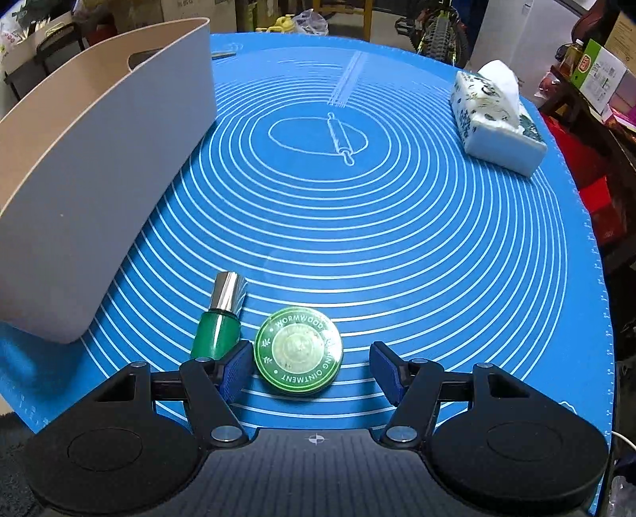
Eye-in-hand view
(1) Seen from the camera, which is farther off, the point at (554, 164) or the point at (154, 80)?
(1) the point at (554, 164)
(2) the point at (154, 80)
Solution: (1)
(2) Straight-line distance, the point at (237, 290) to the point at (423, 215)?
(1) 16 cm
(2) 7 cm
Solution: (1)
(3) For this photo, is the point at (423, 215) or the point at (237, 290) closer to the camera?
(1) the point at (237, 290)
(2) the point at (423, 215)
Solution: (1)
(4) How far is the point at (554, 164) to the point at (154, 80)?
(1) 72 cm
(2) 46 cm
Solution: (2)
